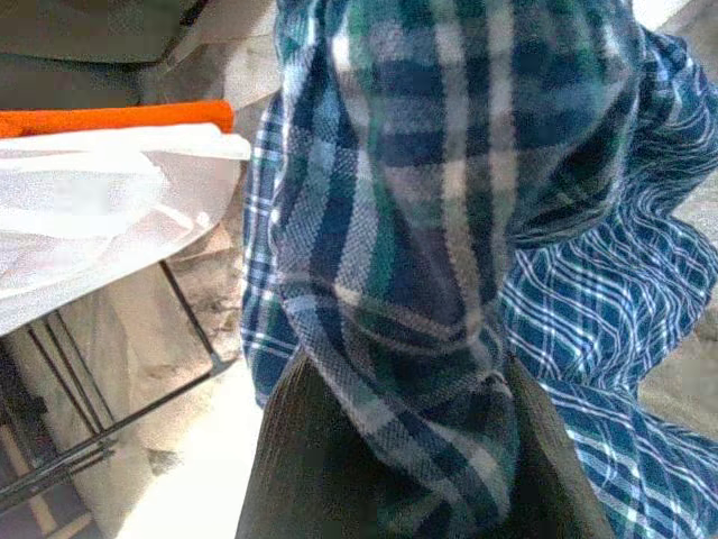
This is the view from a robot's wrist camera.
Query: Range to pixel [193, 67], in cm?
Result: 104
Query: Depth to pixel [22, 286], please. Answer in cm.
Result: 69
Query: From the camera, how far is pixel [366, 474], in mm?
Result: 59
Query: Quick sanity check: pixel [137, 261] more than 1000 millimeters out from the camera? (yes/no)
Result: no
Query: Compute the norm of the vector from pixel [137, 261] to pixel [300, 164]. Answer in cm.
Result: 89
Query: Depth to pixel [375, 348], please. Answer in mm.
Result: 58
